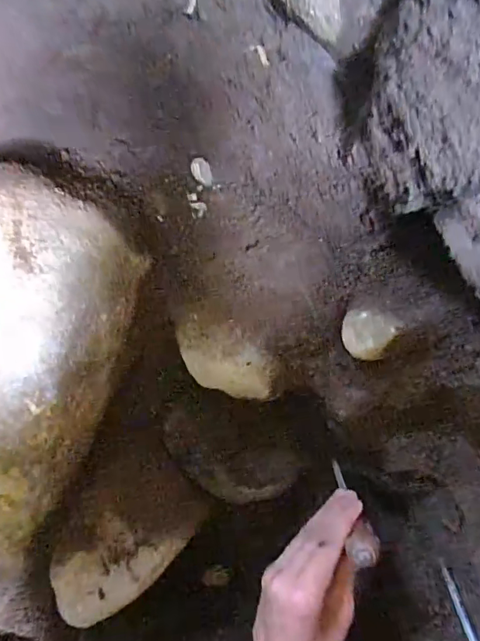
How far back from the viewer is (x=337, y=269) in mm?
438

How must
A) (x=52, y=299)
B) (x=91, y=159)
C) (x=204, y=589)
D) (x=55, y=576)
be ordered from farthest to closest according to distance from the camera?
(x=204, y=589)
(x=91, y=159)
(x=55, y=576)
(x=52, y=299)

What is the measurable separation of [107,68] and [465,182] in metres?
0.342

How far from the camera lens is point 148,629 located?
507 millimetres

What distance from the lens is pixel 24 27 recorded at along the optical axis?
410 millimetres

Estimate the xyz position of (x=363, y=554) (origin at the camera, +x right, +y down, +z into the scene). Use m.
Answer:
(0.089, 0.167, 0.334)

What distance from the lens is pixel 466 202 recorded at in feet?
0.960

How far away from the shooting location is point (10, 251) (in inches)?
13.57

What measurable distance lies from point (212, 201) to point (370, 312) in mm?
200

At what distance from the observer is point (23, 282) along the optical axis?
34.2 centimetres

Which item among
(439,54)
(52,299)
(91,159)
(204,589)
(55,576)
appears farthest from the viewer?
(204,589)

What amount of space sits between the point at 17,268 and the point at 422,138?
294 mm

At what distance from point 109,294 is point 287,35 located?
0.259 m

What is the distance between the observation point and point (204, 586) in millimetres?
545

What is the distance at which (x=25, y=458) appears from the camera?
0.390 meters

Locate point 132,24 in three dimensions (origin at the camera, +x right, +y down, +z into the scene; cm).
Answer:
(-9.5, -26.3, 41.4)

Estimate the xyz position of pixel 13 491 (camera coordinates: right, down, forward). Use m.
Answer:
(-0.192, 0.145, 0.397)

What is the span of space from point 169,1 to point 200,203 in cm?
17.5

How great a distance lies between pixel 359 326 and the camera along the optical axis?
0.409 metres

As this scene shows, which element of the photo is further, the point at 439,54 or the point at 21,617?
the point at 21,617

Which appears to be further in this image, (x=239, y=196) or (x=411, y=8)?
(x=239, y=196)

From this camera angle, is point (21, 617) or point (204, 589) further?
point (204, 589)

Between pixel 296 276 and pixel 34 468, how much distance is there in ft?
0.945
